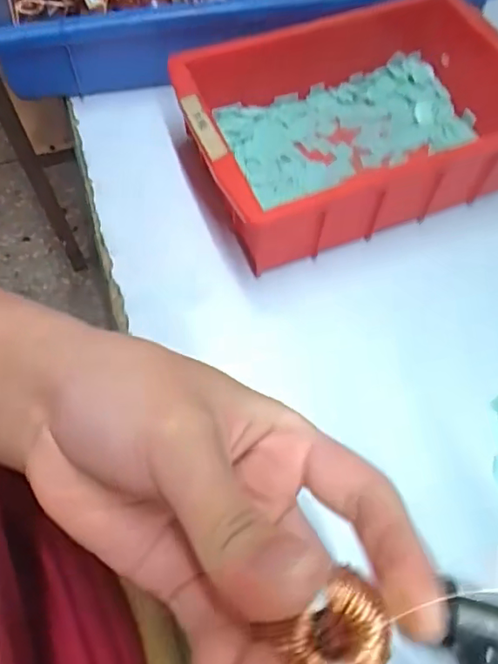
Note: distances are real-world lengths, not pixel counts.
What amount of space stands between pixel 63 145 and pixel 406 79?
63.4 cm

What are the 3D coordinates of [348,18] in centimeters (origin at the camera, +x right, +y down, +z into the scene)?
(6.4, -20.0, 32.4)

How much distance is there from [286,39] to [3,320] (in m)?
0.242

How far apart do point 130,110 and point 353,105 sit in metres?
0.158

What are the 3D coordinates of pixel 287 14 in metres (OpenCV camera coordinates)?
(0.025, -0.206, 0.328)

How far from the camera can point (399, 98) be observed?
0.362 metres

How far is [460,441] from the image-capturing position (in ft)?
0.899

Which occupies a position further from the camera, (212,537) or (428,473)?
(428,473)

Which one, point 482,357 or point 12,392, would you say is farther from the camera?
point 482,357

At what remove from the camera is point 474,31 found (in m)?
0.323

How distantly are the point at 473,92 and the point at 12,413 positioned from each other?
332 mm

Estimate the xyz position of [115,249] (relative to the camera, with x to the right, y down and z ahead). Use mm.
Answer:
(-81, -51, 321)

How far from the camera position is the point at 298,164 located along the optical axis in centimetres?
33.8

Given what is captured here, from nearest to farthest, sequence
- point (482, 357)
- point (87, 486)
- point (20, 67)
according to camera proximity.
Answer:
point (87, 486), point (482, 357), point (20, 67)

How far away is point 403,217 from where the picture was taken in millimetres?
315

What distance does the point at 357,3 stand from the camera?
331 mm

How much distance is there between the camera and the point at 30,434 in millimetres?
175

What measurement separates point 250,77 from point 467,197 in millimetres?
156

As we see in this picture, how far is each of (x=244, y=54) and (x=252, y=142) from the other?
53 millimetres

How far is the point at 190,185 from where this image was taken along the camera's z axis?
35.1 centimetres

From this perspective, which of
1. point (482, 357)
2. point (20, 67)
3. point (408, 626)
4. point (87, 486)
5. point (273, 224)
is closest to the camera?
point (408, 626)

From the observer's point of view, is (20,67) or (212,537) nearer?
(212,537)

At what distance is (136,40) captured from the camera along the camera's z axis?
1.076ft
